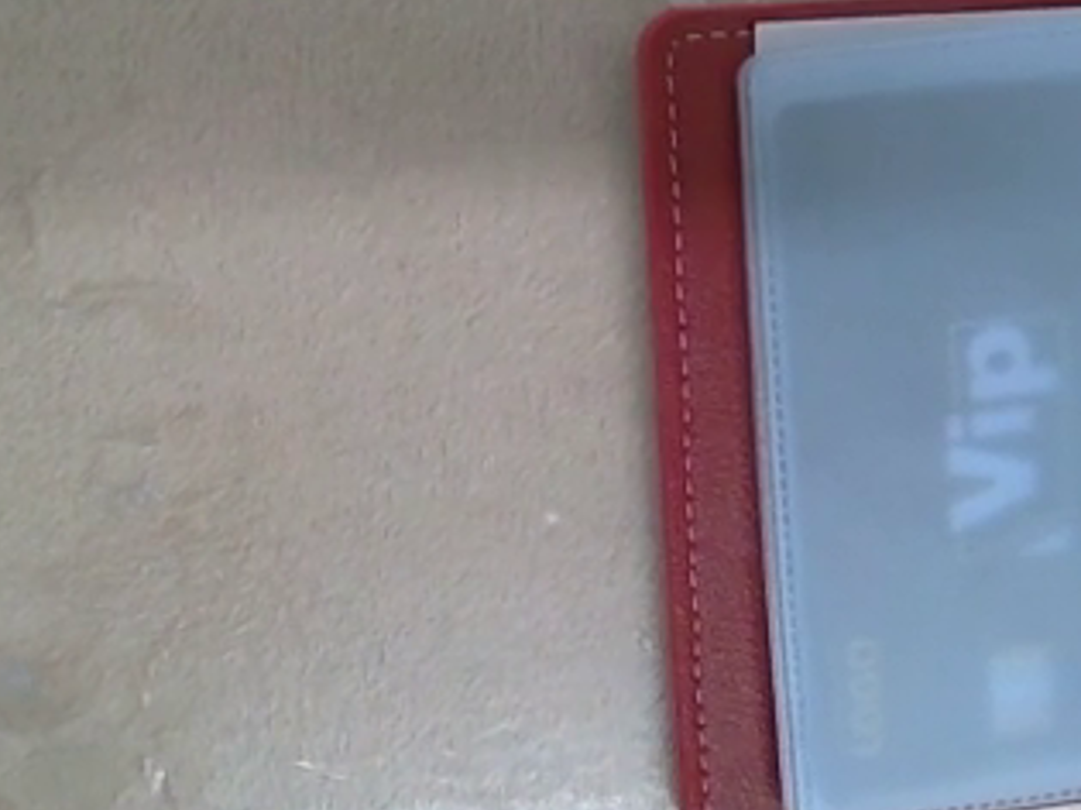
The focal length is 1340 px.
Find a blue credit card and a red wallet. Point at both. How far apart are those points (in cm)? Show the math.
Blue credit card: pixel (972, 252), depth ≈ 16.5 cm
Red wallet: pixel (698, 49), depth ≈ 15.9 cm
Difference in the image plane ≈ 4.2 cm
Depth difference = 16.5 − 15.9 = 0.6 cm
Distance = √(difference in the image plane² + depth difference²) = √(4.2² + 0.6²) = 4.2 cm
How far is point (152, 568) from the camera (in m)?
0.161
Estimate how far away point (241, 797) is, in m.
0.167
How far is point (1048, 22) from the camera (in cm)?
16.3
